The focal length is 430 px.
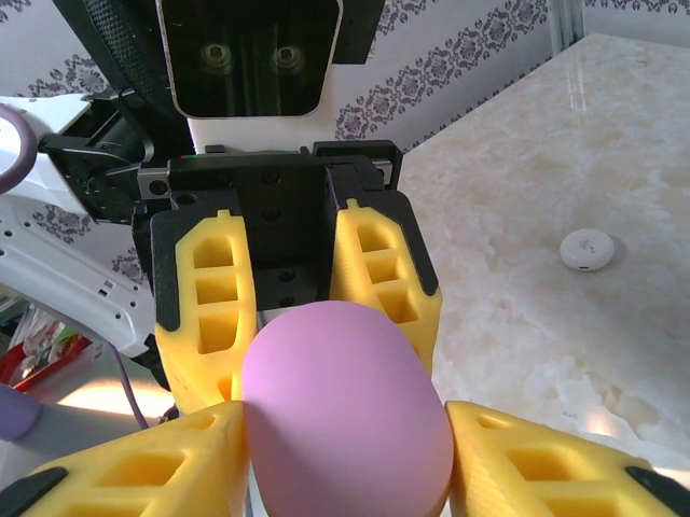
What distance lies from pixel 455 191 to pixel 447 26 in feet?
1.02

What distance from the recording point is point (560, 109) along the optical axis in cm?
62.5

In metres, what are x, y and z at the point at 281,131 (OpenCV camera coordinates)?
(-0.023, -0.047, 0.151)

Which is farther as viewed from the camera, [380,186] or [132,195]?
[132,195]

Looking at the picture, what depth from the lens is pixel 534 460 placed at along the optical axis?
7.1cm

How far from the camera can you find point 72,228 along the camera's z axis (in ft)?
2.17

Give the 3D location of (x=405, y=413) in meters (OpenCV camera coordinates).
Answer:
(0.012, 0.029, 0.082)

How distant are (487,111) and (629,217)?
33.3 centimetres

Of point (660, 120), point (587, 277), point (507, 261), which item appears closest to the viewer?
point (587, 277)

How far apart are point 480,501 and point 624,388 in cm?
35.5

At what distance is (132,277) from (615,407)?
74.0 cm

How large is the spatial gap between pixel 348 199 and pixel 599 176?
1.603 ft

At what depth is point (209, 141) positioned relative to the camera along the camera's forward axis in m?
0.15

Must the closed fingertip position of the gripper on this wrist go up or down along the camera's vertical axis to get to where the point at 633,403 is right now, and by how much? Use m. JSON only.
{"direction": "down", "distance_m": 0.078}

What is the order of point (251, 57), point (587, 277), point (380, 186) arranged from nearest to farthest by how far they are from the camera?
1. point (251, 57)
2. point (380, 186)
3. point (587, 277)

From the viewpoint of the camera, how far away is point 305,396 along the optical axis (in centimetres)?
8.5

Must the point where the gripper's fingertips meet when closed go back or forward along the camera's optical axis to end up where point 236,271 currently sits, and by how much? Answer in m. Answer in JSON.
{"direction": "forward", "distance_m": 0.024}

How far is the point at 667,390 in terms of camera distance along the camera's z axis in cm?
33.5

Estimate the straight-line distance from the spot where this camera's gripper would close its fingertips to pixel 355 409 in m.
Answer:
0.01

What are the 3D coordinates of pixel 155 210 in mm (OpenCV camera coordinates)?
(-66, -18, 147)

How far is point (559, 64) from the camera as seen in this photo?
0.70 metres

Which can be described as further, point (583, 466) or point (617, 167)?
point (617, 167)

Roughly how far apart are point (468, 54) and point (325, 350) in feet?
2.59

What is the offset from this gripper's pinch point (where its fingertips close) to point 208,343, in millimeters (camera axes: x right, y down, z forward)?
(-36, -14, 17)

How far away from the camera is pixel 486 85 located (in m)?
0.79

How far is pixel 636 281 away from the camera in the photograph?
40.3 cm

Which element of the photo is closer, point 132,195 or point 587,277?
point 132,195
